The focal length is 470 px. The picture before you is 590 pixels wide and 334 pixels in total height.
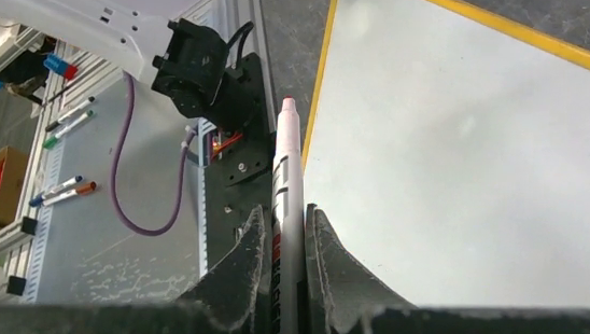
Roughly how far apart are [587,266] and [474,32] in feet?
0.385

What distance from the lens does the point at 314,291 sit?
0.082 meters

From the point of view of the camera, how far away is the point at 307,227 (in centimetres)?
11.9

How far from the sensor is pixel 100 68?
92.4 cm

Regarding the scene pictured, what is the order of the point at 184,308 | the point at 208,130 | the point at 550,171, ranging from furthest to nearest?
the point at 208,130 > the point at 550,171 > the point at 184,308

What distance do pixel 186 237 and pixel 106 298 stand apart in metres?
0.152

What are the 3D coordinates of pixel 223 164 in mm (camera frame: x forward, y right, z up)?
(591, -91, 4)

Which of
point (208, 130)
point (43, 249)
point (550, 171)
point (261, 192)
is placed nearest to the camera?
point (550, 171)

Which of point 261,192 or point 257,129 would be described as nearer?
point 261,192

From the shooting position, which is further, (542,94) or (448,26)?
(448,26)

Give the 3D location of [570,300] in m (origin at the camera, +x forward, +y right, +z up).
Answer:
(0.200, 0.120, -0.058)

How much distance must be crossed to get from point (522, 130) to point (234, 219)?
38.4 centimetres

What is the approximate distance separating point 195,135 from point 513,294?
51.1 centimetres

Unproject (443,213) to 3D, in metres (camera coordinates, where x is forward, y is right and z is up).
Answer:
(0.261, 0.083, -0.026)

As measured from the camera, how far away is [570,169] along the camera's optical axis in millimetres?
193

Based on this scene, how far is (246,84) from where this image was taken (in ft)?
2.060

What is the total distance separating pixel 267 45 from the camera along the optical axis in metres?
0.658

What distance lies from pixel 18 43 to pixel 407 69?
1.294 meters

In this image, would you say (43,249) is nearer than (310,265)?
No

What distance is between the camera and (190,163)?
0.639m

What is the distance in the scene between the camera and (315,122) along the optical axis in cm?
36.4

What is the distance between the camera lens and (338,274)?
0.089 meters

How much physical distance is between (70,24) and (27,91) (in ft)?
4.247
